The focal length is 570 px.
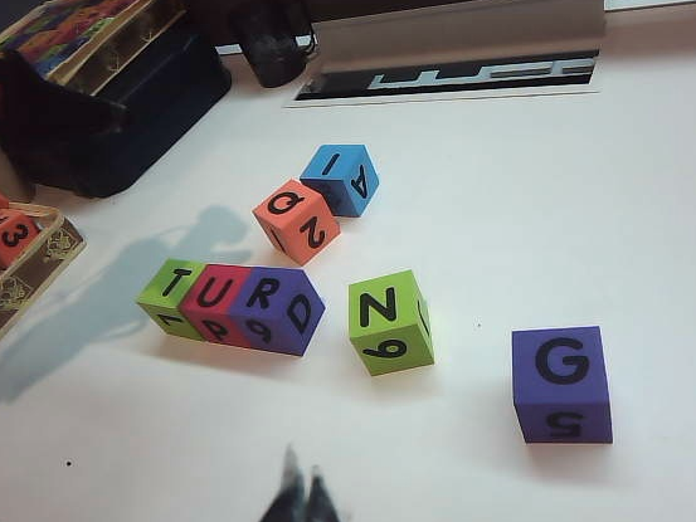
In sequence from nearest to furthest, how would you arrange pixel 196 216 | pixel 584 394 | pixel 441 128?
pixel 584 394, pixel 441 128, pixel 196 216

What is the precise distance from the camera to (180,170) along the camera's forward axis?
2.449 ft

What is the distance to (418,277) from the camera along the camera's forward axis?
0.48 metres

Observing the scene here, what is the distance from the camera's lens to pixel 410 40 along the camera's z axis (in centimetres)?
72.7

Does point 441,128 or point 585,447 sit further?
point 441,128

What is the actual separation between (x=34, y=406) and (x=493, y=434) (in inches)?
16.52

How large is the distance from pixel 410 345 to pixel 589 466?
133 mm

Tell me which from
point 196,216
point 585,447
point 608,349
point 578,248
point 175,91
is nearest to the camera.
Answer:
point 585,447

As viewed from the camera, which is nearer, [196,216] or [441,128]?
[441,128]

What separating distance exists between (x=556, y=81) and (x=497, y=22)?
11.8 centimetres

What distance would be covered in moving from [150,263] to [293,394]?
273 mm

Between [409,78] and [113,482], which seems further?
[409,78]

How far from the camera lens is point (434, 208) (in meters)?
0.53

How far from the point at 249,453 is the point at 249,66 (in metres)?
0.66

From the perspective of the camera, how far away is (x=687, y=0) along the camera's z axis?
24.12 inches

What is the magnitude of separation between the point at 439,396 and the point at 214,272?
221mm

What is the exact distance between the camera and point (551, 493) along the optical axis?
0.33m

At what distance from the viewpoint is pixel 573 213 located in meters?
0.47

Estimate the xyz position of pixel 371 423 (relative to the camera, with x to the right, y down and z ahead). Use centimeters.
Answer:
(1.7, 11.4, 40.3)

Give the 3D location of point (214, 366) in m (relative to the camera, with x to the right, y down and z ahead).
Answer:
(-0.114, 0.091, 0.492)

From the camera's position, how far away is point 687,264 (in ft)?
1.31

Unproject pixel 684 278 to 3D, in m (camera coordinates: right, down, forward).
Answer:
(0.232, 0.012, 0.393)

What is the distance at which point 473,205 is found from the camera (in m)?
0.52
